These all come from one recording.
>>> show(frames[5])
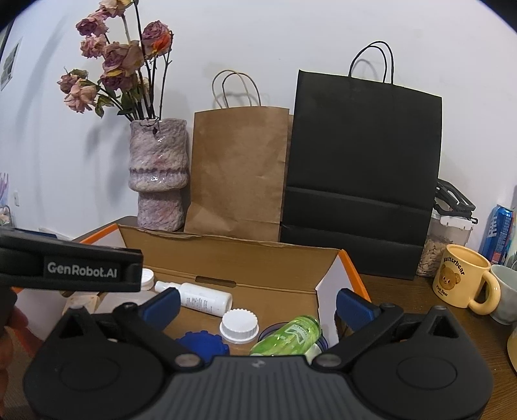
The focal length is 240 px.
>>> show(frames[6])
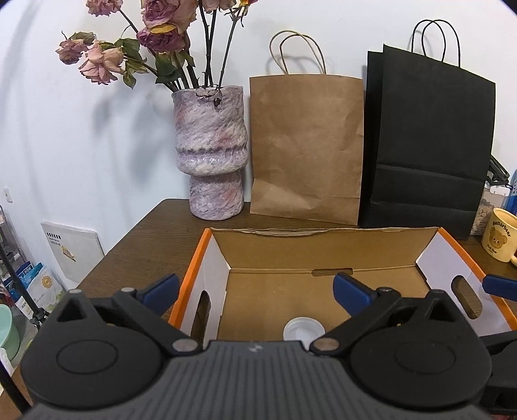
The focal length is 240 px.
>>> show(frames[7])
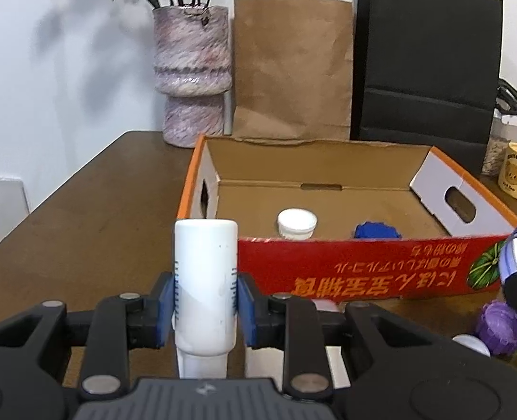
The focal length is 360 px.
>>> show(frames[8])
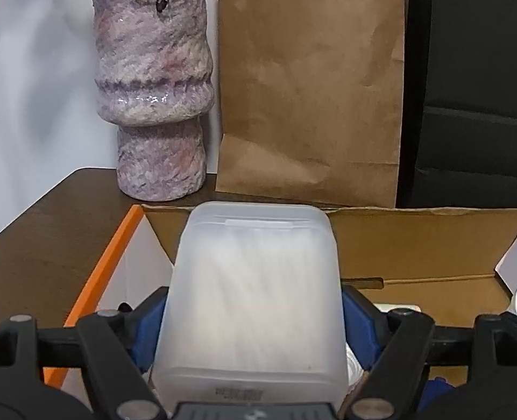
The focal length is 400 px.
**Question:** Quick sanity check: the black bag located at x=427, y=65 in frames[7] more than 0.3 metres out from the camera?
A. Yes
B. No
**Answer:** A. Yes

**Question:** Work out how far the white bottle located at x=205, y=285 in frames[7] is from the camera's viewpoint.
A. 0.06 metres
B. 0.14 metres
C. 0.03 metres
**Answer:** B. 0.14 metres

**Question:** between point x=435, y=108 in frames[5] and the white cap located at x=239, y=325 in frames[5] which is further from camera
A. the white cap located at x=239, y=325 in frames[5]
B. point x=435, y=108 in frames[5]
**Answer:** B. point x=435, y=108 in frames[5]

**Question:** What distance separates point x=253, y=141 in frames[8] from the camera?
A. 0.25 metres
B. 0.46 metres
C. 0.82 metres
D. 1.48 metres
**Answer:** B. 0.46 metres

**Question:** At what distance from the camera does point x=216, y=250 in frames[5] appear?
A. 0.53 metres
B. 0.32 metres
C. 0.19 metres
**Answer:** B. 0.32 metres

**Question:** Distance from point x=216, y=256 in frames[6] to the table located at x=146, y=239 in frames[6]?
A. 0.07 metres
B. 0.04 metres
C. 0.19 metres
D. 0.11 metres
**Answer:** C. 0.19 metres

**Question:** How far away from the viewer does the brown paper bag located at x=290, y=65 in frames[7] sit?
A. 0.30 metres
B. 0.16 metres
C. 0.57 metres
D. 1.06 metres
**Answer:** C. 0.57 metres

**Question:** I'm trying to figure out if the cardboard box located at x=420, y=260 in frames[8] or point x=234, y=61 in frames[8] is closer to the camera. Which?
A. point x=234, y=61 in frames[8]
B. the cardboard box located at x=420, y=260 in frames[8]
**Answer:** B. the cardboard box located at x=420, y=260 in frames[8]

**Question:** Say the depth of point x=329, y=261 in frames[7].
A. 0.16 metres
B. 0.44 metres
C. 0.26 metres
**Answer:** C. 0.26 metres

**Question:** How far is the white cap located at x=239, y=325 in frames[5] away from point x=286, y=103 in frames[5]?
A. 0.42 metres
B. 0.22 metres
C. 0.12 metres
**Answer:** A. 0.42 metres

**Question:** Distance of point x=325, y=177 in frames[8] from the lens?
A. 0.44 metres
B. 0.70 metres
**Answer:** A. 0.44 metres

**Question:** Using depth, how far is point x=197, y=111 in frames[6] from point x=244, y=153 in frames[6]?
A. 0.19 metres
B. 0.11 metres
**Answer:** B. 0.11 metres

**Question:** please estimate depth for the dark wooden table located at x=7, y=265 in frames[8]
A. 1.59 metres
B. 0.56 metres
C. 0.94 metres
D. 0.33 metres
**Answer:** D. 0.33 metres

